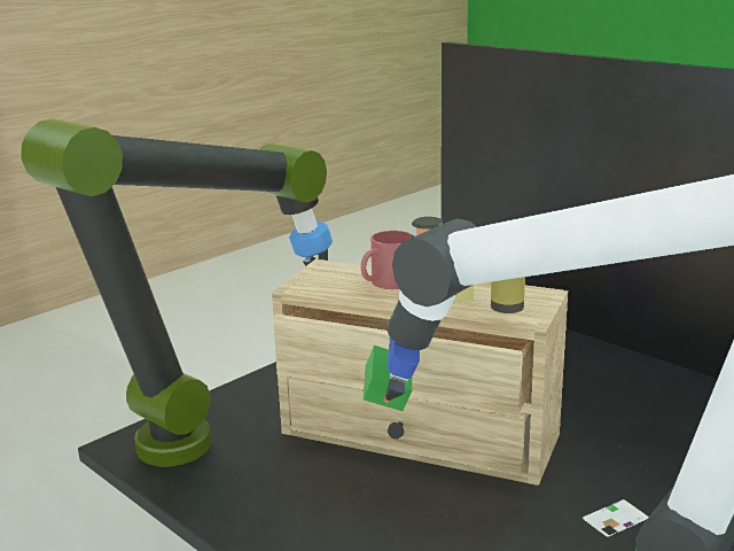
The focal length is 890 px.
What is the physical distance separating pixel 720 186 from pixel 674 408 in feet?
2.874

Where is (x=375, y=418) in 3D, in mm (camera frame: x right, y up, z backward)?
(15, -239, -1484)

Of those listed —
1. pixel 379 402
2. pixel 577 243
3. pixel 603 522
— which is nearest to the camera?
pixel 577 243

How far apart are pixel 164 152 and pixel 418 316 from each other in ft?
1.662

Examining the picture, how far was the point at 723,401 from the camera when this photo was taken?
2.961 ft

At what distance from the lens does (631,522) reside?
132.0cm

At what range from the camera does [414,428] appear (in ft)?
4.790

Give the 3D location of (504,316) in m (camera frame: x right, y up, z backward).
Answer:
(0.213, -0.063, -1.374)

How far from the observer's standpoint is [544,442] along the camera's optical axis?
141.8 cm

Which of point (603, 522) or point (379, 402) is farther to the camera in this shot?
point (603, 522)

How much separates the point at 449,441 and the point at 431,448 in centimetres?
3.5

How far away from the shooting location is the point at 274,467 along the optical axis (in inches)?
58.67

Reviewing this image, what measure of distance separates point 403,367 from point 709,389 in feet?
2.673

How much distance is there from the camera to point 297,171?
1608 mm

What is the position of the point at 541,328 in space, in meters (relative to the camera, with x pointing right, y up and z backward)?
(0.263, -0.080, -1.326)

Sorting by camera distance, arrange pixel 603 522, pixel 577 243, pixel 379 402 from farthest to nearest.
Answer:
pixel 603 522 > pixel 379 402 > pixel 577 243

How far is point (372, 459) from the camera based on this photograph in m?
1.503

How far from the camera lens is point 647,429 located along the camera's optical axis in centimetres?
156.2

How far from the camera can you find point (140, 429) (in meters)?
1.550

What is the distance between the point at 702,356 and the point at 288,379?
827 millimetres

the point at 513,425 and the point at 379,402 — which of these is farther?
the point at 513,425

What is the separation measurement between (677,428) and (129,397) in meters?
0.957
